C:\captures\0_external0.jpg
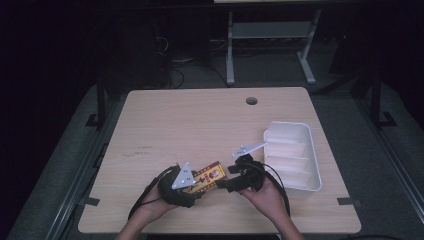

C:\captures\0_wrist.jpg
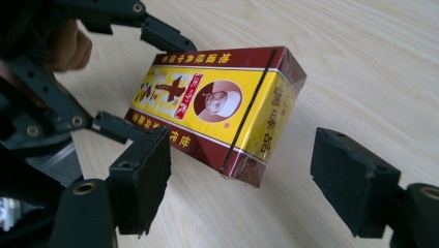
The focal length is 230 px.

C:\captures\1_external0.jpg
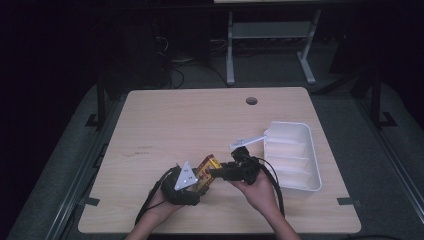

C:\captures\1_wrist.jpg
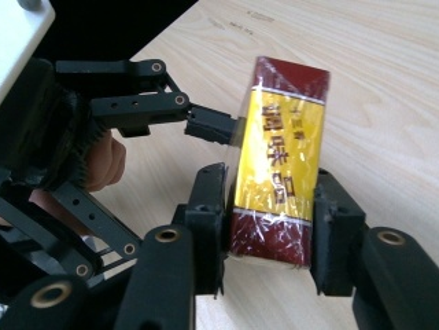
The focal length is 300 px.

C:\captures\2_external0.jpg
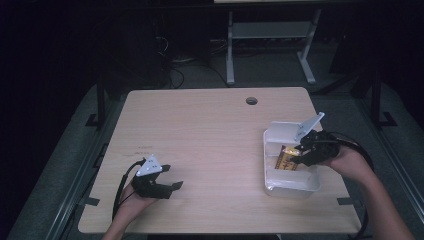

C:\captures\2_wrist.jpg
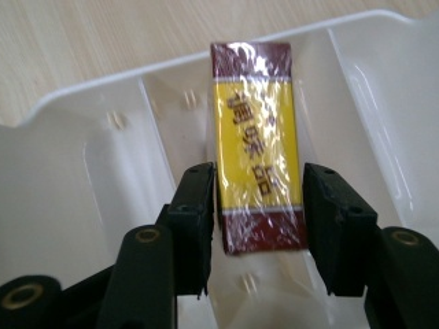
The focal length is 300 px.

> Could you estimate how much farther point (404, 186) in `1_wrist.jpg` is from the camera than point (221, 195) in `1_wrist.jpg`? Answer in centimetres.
Approx. 9.8 centimetres
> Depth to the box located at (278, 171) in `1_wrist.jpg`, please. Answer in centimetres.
Approx. 8.6 centimetres
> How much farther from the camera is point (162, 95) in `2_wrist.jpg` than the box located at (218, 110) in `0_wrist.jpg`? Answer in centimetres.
8.7 centimetres
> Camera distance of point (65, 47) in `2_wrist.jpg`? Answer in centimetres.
Approx. 21.0 centimetres
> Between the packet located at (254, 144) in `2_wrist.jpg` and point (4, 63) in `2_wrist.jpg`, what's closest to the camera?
The packet located at (254, 144) in `2_wrist.jpg`
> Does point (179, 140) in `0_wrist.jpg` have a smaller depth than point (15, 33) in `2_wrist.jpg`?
Yes
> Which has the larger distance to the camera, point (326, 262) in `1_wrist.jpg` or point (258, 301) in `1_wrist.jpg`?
Point (258, 301) in `1_wrist.jpg`
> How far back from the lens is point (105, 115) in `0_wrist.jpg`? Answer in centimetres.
Approx. 13.8 centimetres
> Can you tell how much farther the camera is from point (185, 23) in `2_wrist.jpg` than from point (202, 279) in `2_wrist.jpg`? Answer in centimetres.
Approx. 14.0 centimetres
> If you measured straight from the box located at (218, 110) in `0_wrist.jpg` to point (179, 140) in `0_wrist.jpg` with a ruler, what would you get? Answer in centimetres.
Approx. 2.7 centimetres
